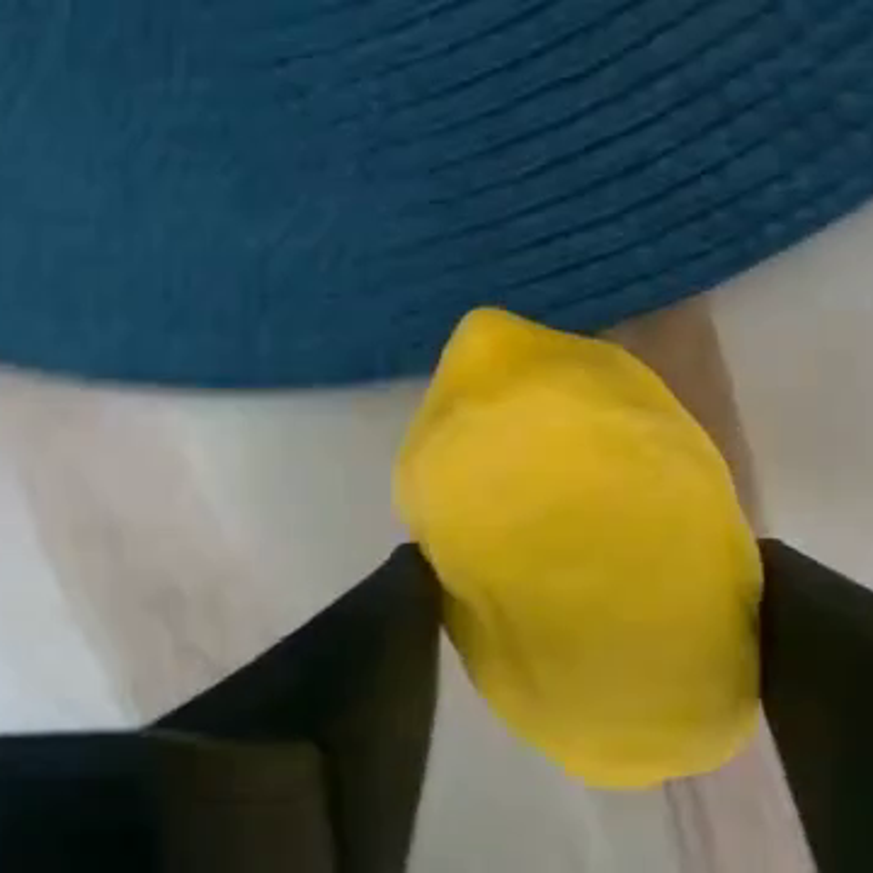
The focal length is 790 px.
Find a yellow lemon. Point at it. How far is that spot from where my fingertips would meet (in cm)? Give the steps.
Where the fingertips would meet: pixel (587, 582), depth ~ 11.0 cm
Yellow lemon: pixel (580, 578), depth ~ 9.6 cm
Ahead = object depth - fingertip depth = 9.6 - 11.0 = -1.4 cm
Right of the fingertips ~ -0.2 cm
Down from the fingertips ~ -0.3 cm
Distance = sqrt(ahead**2 + right**2 + down**2) = sqrt((-1.4)**2 + (-0.2)**2 + (-0.3)**2) = 1.4 cm
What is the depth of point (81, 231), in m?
0.128
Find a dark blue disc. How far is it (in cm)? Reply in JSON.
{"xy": [335, 173], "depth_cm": 12.0}
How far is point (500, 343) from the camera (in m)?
0.106
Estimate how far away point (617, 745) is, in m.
0.099
